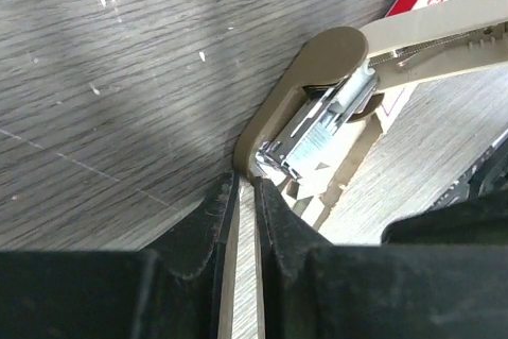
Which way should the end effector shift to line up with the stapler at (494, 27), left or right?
right

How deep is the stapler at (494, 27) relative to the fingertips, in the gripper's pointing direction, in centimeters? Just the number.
3.0

